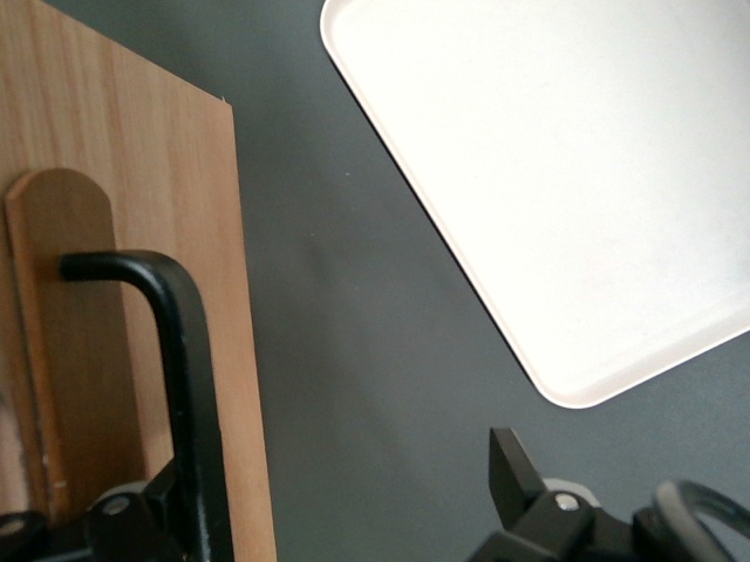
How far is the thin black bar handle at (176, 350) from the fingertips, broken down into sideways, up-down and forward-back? 1.5 in to the left; 1.7 in up; 1.7 in back
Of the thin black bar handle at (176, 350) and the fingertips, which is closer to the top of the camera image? the thin black bar handle at (176, 350)
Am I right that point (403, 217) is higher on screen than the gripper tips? yes
